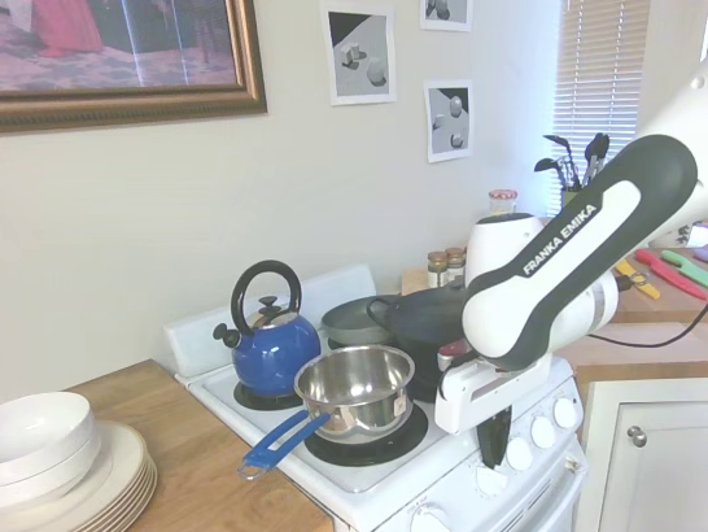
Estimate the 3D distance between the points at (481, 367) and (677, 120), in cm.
34.0
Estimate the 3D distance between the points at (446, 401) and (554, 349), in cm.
15.9
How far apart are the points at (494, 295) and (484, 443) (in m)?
0.299
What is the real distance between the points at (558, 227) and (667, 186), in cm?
8.5
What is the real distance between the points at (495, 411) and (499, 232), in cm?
23.7
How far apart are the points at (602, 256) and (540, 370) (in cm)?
32.9
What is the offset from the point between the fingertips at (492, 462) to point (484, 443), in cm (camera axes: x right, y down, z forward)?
-1.5, -3.3, -2.0
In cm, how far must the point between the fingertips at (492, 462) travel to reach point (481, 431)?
6.0
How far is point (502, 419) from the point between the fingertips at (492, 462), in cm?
7.5
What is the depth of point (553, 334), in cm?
47.2
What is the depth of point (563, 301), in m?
0.434
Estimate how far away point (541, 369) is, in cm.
70.2
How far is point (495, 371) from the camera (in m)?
0.632
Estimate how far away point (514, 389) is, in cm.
67.1
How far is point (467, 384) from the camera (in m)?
0.602
